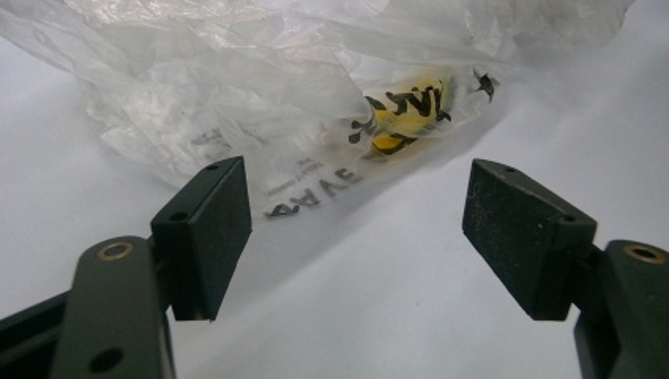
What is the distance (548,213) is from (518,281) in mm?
20

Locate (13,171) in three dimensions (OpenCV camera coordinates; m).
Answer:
(-0.163, -0.009, 0.173)

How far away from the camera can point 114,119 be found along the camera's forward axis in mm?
195

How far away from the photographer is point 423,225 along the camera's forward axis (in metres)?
0.186

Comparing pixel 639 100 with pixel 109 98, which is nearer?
pixel 109 98

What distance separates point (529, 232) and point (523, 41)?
0.311 meters

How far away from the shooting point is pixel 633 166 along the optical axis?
239 millimetres

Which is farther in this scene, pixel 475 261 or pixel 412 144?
pixel 412 144

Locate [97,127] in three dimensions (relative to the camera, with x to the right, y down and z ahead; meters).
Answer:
(-0.137, -0.036, 0.195)

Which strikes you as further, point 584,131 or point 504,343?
point 584,131

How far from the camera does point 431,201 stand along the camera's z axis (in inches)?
7.74

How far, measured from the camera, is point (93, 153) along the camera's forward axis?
0.607ft

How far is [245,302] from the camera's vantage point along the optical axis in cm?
15.1

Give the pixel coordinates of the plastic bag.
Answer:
(316, 101)

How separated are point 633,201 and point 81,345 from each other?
285 millimetres

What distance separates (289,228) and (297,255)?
1.5 cm

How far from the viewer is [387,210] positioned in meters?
0.189

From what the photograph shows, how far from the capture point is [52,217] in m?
0.162
